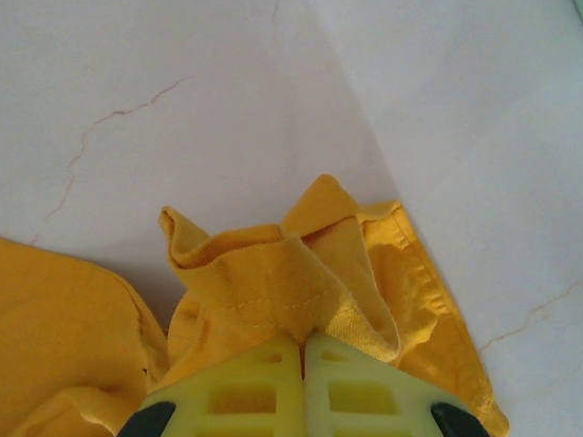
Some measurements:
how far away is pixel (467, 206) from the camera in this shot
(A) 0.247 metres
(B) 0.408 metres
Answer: A
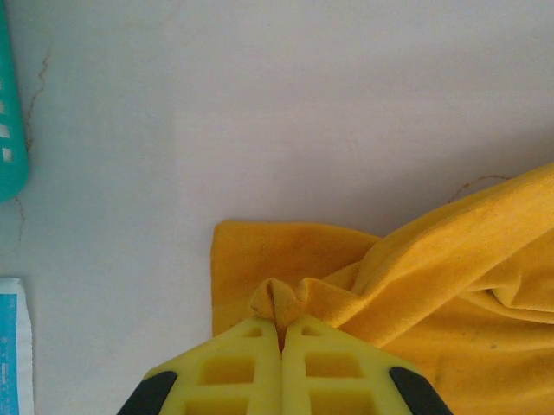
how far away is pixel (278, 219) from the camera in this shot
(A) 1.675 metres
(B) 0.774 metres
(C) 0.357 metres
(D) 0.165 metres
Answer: D
